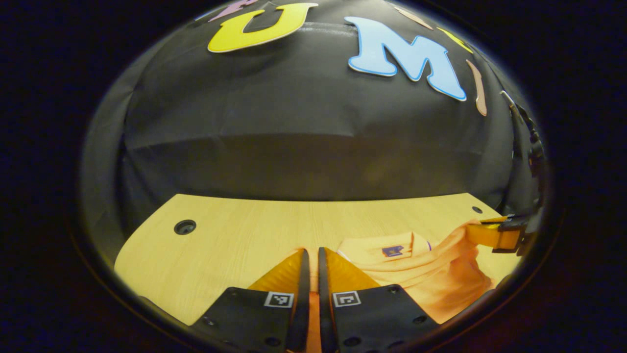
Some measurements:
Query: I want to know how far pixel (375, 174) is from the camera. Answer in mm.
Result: 368 mm
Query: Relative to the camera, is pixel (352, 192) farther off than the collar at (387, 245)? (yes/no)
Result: yes
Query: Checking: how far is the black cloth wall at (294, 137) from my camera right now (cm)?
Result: 33.1 cm
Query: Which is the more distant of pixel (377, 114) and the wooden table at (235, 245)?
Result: pixel (377, 114)
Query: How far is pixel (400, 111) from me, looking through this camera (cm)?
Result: 30.1 cm
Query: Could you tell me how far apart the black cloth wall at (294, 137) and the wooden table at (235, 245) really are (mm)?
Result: 272 mm
